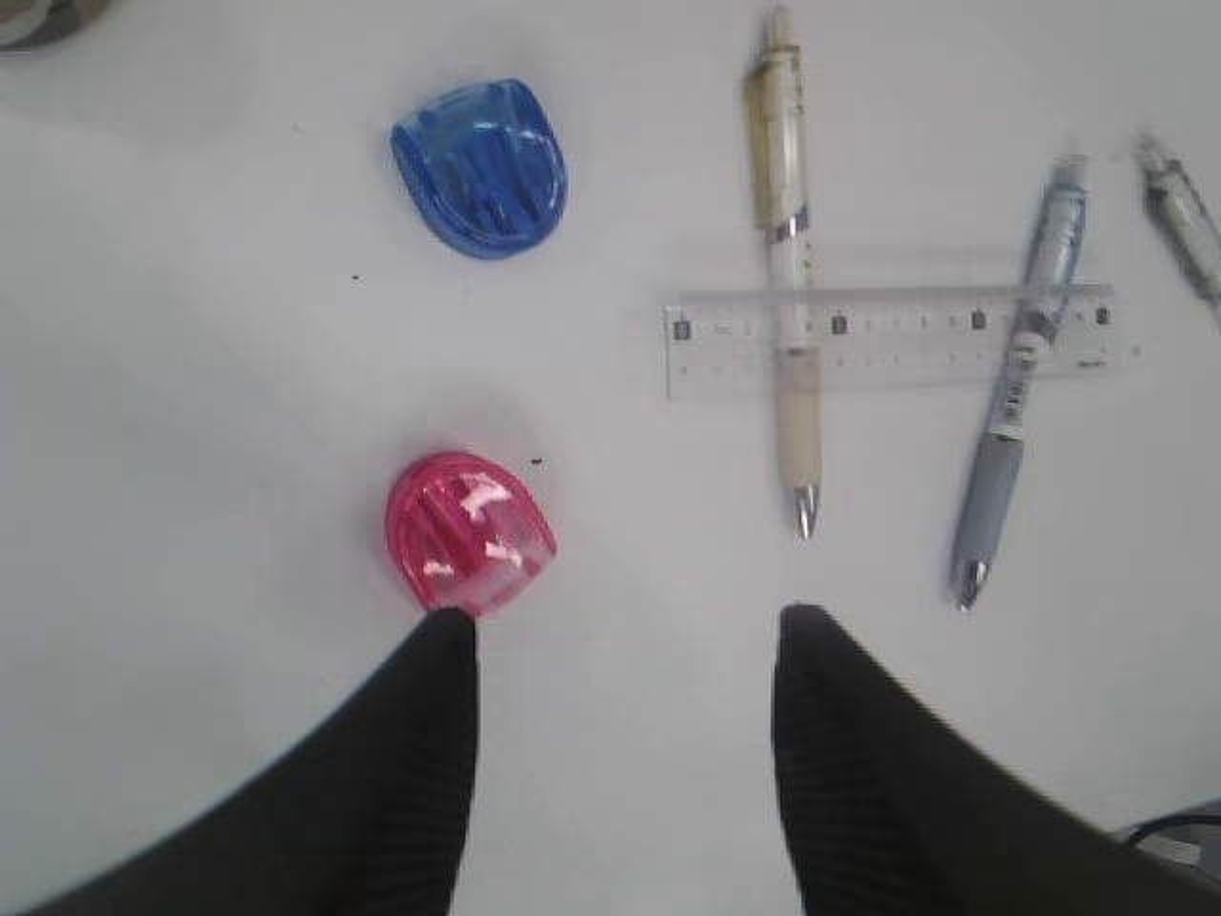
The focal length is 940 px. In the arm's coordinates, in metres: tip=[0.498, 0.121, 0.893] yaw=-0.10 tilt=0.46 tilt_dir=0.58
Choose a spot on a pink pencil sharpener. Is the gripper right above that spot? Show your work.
Pink pencil sharpener: pixel (472, 533)
Where the gripper would land: (452, 519)
Gap right in the picture ~ 0.005 m
Gap up in the picture ~ -0.003 m
Picture right, in the arm's axes = (cos(yaw), sin(yaw)) = (cos(-0.10), sin(-0.10)) = (0.995, -0.100)
Picture up, in the arm's axes = (-sin(yaw), cos(yaw)) = (0.100, 0.995)
Move = gap right * picture right + gap up * picture up = 0.005 * (0.995, -0.100) + (-0.003) * (0.100, 0.995) = (0.005, -0.003) m
Target = tip + move = (0.498, 0.121) + (0.005, -0.003) = (0.503, 0.118) m
Distance to move = sqrt(0.005**2 + (-0.003)**2) = 0.006 m
Lined up (within 0.02 m)? 0.006 < 0.02, so yes
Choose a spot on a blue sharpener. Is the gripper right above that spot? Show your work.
Blue sharpener: pixel (481, 166)
Where the gripper would land: (452, 519)
Gap right in the picture ~ 0.008 m
Gap up in the picture ~ 0.084 m
Picture right, in the arm's axes = (cos(yaw), sin(yaw)) = (cos(-0.10), sin(-0.10)) = (0.995, -0.100)
Picture up, in the arm's axes = (-sin(yaw), cos(yaw)) = (0.100, 0.995)
Move = gap right * picture right + gap up * picture up = 0.008 * (0.995, -0.100) + 0.084 * (0.100, 0.995) = (0.016, 0.083) m
Target = tip + move = (0.498, 0.121) + (0.016, 0.083) = (0.514, 0.204) m
Distance to move = sqrt(0.016**2 + 0.083**2) = 0.085 m
Lined up (within 0.02 m)? 0.085 >= 0.02, so no
